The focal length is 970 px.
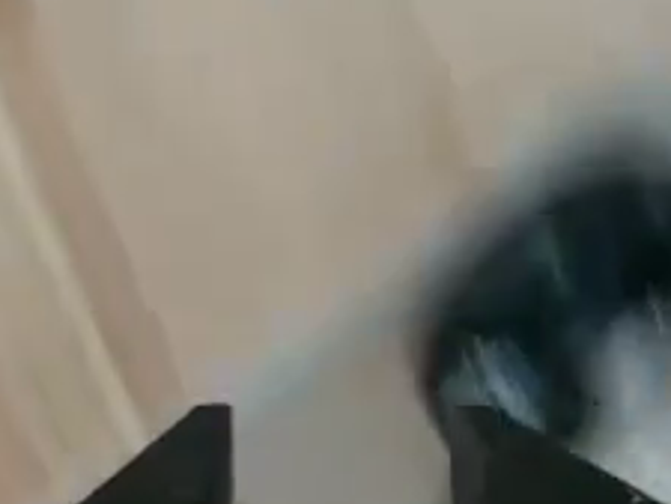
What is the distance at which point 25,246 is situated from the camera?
211mm

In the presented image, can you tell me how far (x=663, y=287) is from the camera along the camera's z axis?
7.65 inches

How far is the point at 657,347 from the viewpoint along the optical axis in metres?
0.198

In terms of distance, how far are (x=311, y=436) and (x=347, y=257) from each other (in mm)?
40

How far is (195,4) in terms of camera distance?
7.94 inches

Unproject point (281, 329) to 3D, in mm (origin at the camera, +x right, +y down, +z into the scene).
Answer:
(-12, 17, 206)

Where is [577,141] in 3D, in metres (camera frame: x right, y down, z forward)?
(0.047, -0.022, 0.196)

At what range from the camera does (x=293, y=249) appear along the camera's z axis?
0.204 m

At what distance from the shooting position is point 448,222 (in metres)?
0.200

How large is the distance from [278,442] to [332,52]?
84 millimetres

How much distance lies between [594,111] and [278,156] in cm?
6.4

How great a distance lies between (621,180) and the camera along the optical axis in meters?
0.194

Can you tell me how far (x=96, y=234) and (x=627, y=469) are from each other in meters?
0.122

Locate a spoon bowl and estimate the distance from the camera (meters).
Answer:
(574,275), 0.198 meters

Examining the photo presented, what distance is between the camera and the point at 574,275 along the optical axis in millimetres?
198
